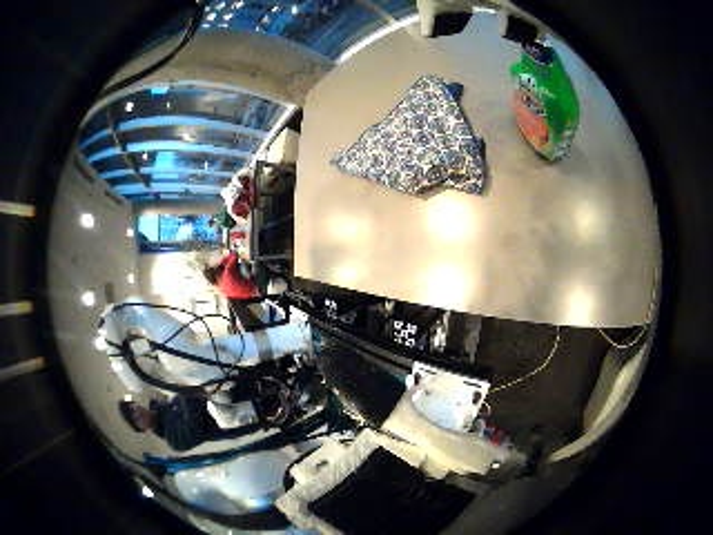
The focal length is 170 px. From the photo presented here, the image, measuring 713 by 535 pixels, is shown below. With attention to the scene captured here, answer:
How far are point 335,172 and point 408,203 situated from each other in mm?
278

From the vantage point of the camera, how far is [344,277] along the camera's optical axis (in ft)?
1.512

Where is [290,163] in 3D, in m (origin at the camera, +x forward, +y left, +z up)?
(1.785, 0.787, 1.212)

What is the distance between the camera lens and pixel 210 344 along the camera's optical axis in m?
0.297

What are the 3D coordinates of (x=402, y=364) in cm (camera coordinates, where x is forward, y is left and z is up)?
(29.0, -9.1, -19.7)

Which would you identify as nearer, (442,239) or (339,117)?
(442,239)

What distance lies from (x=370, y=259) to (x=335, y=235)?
0.148m

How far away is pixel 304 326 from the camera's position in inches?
19.68

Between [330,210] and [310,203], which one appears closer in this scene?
[330,210]

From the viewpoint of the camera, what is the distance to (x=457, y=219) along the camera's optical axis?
10.10 inches

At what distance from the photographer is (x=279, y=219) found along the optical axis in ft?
7.122

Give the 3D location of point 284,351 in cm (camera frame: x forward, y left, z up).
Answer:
(44.9, 21.6, -26.6)

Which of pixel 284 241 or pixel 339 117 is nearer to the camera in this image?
pixel 339 117

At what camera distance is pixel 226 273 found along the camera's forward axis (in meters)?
1.576

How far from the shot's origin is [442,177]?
240mm

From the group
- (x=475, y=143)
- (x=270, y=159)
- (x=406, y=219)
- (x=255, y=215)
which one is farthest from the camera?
(x=270, y=159)

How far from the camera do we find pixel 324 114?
0.518m

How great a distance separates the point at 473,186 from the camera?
216mm

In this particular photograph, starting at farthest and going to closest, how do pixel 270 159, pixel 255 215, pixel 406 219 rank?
pixel 270 159 > pixel 255 215 > pixel 406 219

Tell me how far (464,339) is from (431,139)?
64.4 cm

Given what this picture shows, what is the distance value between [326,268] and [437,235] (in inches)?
13.37

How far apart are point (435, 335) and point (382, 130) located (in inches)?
28.13

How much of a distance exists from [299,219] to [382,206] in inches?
15.31
